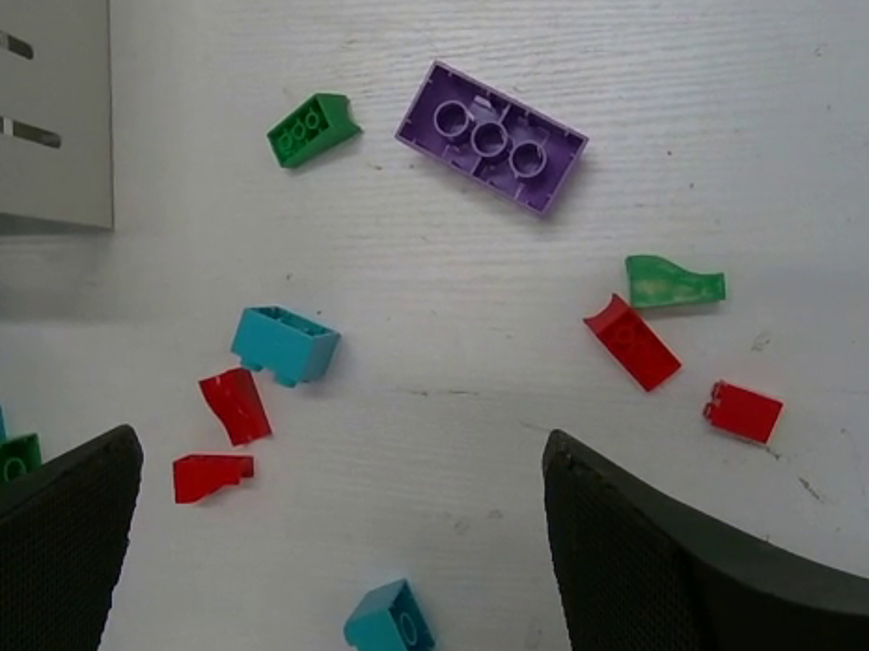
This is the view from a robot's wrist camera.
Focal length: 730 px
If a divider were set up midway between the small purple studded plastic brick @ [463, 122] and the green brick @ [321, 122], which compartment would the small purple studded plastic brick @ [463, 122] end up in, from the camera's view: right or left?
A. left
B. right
B

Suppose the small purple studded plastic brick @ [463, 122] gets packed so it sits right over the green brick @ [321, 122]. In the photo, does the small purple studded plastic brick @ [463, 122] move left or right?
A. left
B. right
A

